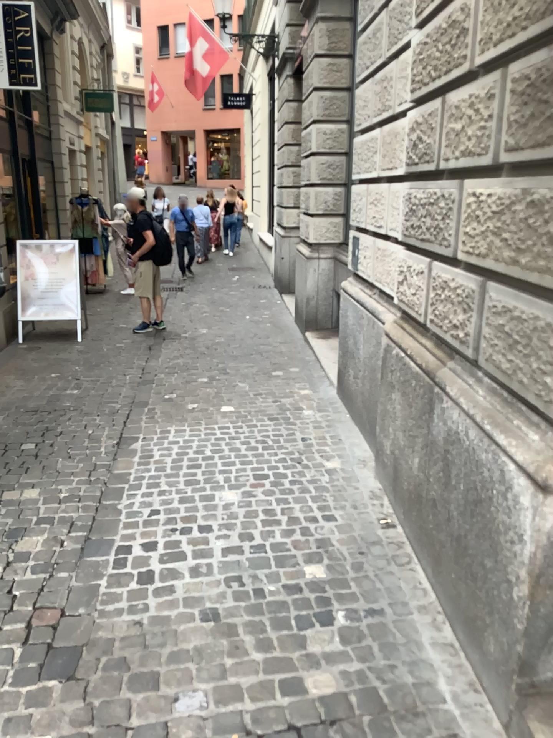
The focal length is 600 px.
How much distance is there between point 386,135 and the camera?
339 centimetres

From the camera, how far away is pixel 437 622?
2.17 m

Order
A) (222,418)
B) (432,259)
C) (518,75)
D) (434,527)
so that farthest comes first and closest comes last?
(222,418)
(432,259)
(434,527)
(518,75)

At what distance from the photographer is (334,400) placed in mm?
4668

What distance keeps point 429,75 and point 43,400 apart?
11.8 ft

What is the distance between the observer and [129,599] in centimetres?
235

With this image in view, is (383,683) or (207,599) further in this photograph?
(207,599)

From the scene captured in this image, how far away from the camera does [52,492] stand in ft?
10.6

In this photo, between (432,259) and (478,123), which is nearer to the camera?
(478,123)

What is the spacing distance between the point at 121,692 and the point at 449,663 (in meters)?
1.06

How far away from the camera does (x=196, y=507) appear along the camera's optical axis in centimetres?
305

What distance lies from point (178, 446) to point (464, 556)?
218 centimetres

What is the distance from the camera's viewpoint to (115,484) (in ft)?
10.9

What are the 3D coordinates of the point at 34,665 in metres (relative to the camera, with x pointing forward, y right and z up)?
(2.00, -0.80, -1.01)

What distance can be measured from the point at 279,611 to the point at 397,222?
1.96 meters

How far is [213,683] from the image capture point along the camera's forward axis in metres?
1.92

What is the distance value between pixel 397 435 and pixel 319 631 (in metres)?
1.11

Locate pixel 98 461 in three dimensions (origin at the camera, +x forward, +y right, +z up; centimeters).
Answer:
(362, -106, -60)

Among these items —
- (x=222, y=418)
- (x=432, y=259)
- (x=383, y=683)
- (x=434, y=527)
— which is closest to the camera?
(x=383, y=683)

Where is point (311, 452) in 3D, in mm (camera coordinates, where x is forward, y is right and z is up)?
(3713, 219, -563)

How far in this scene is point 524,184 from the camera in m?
1.67

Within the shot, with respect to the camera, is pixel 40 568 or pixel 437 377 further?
pixel 40 568

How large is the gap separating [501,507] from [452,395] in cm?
57
